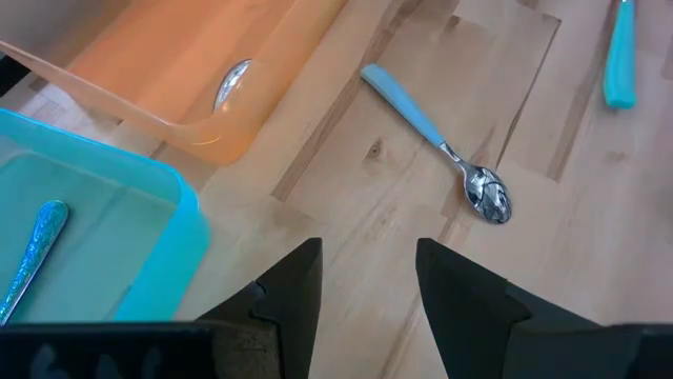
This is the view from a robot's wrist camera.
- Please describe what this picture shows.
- The picture shows a spoon with a blue handle lying between the dark jaws of a gripper and other utensils, with an orange container and a turquoise container to the left, each holding a utensil.
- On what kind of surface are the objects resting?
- The objects are resting on a light brown wooden surface.
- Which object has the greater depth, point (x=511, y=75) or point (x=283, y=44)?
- point (x=511, y=75)
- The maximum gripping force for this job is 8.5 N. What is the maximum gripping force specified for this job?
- The maximum gripping force specified is 8.5 N.
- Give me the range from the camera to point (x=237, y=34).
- Depth: 29.0 cm.
